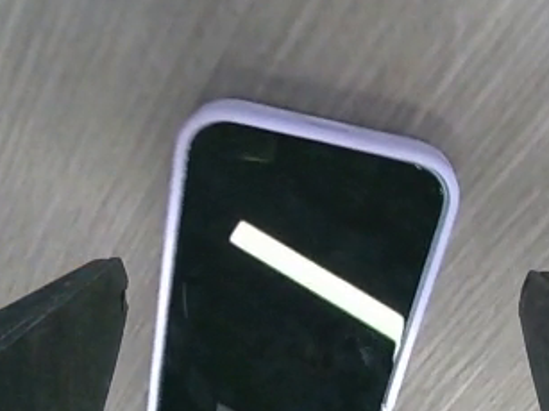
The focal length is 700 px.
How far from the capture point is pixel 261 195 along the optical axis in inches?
7.49

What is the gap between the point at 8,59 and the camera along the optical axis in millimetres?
197

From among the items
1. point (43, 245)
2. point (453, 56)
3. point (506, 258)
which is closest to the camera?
point (453, 56)

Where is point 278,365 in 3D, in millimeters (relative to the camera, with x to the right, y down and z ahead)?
(1, 49, 215)

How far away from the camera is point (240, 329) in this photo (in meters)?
0.21

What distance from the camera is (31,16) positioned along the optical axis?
19.0cm

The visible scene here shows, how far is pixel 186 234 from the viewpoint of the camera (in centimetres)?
19.9

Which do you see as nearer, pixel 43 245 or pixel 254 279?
pixel 254 279

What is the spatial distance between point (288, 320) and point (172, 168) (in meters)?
0.06

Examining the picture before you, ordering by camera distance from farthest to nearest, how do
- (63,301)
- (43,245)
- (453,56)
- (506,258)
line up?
(43,245), (506,258), (453,56), (63,301)

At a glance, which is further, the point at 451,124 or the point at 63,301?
the point at 451,124

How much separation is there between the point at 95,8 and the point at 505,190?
119 mm

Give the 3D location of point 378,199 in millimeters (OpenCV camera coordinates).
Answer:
(28, -2, 185)

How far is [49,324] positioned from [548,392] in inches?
3.55

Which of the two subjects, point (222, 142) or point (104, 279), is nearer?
point (104, 279)

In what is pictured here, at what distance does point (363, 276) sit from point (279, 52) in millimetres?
65

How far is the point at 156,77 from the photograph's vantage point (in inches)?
7.54

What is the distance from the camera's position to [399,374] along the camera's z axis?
207mm

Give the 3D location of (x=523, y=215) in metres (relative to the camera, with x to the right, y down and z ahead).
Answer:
(0.069, 0.003, 0.190)

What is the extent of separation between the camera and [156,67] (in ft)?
0.62

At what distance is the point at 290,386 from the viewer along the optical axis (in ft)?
0.71

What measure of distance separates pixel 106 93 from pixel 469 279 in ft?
0.38
